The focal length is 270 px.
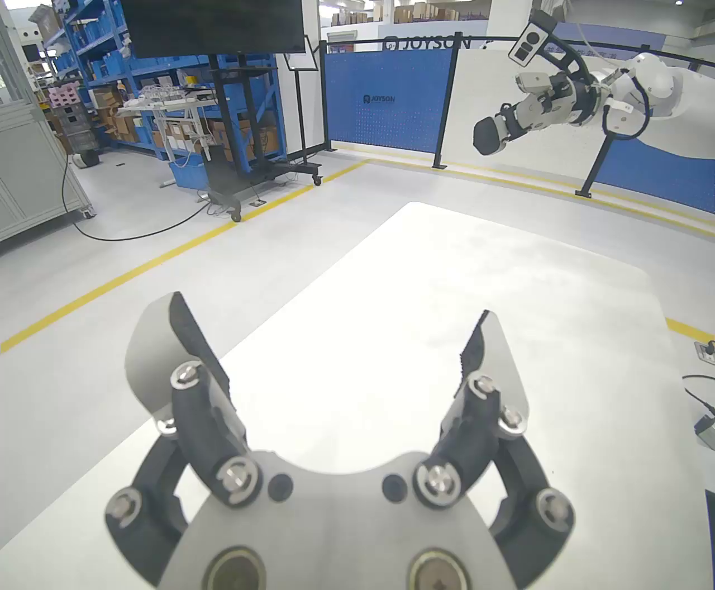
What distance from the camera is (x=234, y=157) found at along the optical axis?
2260 mm

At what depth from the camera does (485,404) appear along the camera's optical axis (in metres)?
0.078

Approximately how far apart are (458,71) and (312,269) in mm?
2492

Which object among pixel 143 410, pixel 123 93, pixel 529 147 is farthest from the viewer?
pixel 123 93

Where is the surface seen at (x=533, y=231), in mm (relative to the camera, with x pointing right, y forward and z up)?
(1390, 1881, 495)

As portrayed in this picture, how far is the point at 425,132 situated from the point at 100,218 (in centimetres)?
332.3

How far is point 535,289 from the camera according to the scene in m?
0.501

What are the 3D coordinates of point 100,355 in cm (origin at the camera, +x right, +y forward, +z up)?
(-108.5, 114.5, -25.0)

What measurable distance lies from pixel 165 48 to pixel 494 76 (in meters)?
2.606

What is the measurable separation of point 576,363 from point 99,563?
60.2cm

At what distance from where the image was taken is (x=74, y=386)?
3.376ft

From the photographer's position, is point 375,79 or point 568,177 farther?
point 375,79

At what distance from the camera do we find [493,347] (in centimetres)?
10.0

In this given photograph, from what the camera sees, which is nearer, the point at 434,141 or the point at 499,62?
the point at 499,62

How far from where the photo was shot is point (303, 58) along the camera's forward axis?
2.471 metres

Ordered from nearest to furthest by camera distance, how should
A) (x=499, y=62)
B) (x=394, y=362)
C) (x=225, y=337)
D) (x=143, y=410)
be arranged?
(x=394, y=362)
(x=143, y=410)
(x=225, y=337)
(x=499, y=62)

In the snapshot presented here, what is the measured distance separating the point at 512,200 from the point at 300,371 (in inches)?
105.86

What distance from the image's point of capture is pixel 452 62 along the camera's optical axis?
2.376 meters

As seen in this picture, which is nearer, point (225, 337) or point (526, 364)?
point (526, 364)

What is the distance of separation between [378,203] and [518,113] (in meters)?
1.992

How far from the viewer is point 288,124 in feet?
9.743

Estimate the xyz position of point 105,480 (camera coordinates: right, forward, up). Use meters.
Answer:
(-0.244, 0.253, -0.186)

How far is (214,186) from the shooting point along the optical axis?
85.16 inches
